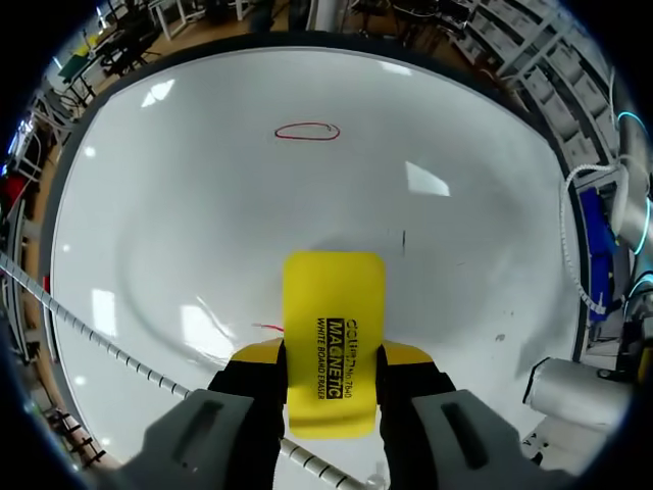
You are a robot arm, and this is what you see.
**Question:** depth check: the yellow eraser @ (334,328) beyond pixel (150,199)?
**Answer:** No

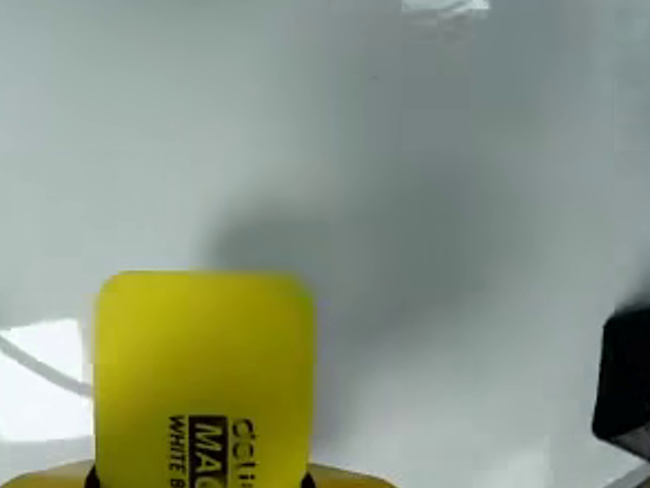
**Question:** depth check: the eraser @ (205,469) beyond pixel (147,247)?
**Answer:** No

